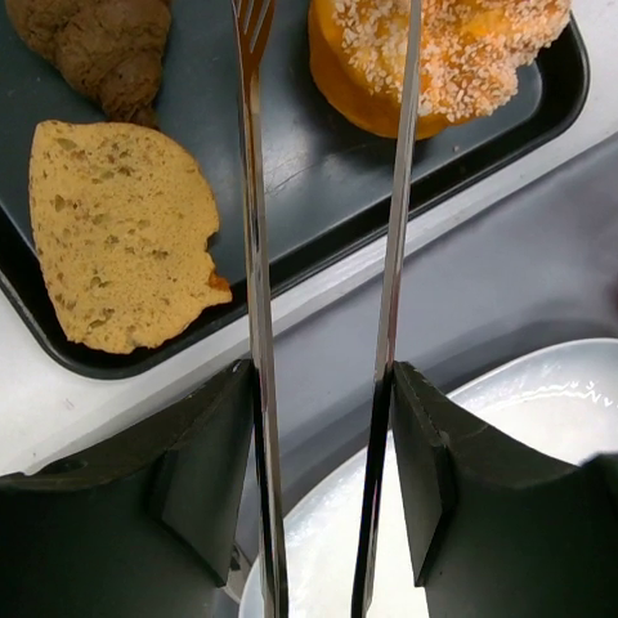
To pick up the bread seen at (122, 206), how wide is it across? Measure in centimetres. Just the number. 8.8
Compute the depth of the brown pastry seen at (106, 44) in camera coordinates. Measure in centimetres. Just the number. 22.6
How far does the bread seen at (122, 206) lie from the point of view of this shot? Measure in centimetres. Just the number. 24.0
